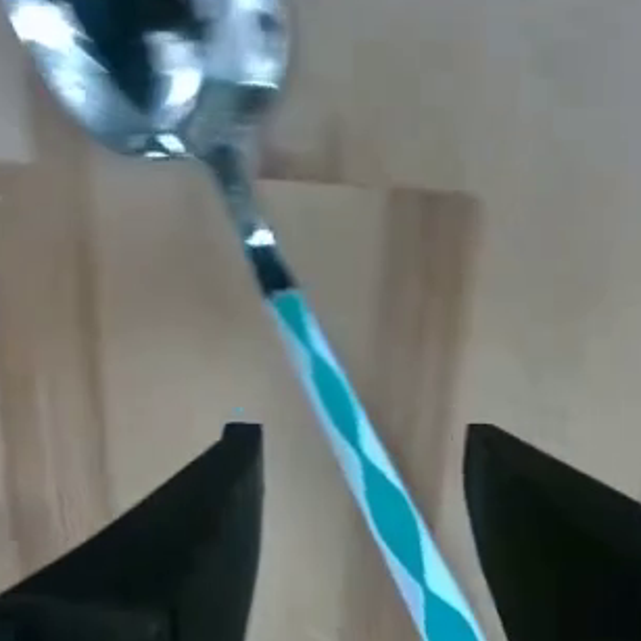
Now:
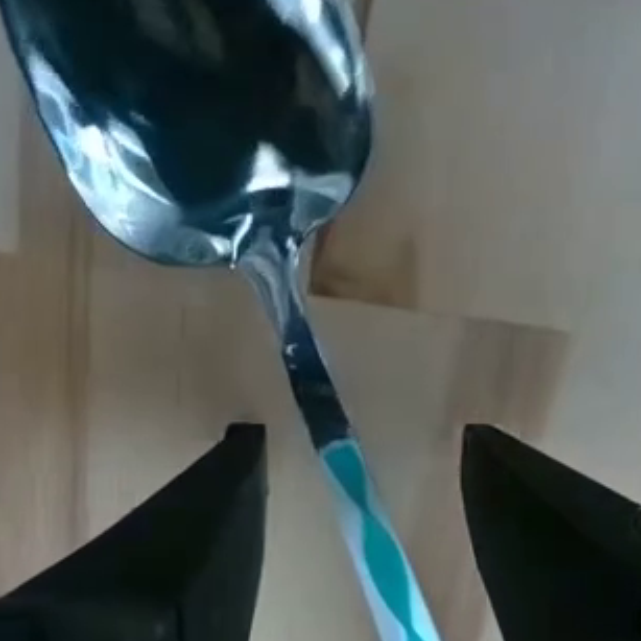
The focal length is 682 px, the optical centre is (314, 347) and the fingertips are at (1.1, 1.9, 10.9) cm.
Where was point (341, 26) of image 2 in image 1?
out of view
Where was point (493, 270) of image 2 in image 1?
[410, 141]
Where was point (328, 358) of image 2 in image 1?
[279, 233]
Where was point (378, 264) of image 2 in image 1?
[312, 146]
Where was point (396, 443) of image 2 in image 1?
[343, 299]
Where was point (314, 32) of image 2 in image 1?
out of view
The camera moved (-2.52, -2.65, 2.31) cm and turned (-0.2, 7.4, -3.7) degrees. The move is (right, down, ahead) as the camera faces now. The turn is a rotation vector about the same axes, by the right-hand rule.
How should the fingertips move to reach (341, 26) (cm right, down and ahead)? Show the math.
Match in image 1: out of view, so can't triangulate
Depth ≈ 9.1 cm
Right of the camera = (x - centre x) * depth / focal length = (341 - 314) * 9.1 / 682 = 0.4 cm
Down from the camera = (y - centre y) * depth / focal length = (26 - 347) * 9.1 / 682 = -4.3 cm
From the fingertips = (right, down, depth) - fingertips = (0.4, -4.3, 9.1) - (1.1, 1.9, 10.9) = (-0.7, -6.2, -1.8) cm
Would the fingertips close on that exact spot? no
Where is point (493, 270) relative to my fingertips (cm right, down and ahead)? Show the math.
Match in image 1: (410, 141)
Lens distortion: small
Without the rotation = (410, 141) rotated by (0.2, -7.4, 3.7) degrees = (334, 144)
Shift in x = 334 - 493 = -159 px
Pixels from centre = 334 - 314 = 20 px
Depth = (focal length * move right - pixels from centre * move ahead) / shift = (682 * (-2.52) - 20 * 2.31) / (-159) = (-1718.64 - 46.2) / (-159) = -1764.84 / (-159) = 11.1 cm
Right of the camera = (x - centre x) * depth / focal length = (493 - 314) * 11.1 / 682 = 2.9 cm
Down from the camera = (y - centre y) * depth / focal length = (270 - 347) * 11.1 / 682 = -1.3 cm
From the fingertips = (right, down, depth) - fingertips = (2.9, -1.3, 11.1) - (1.1, 1.9, 10.9) = (1.8, -3.2, 0.2) cm
Would the fingertips close on that exact spot? no
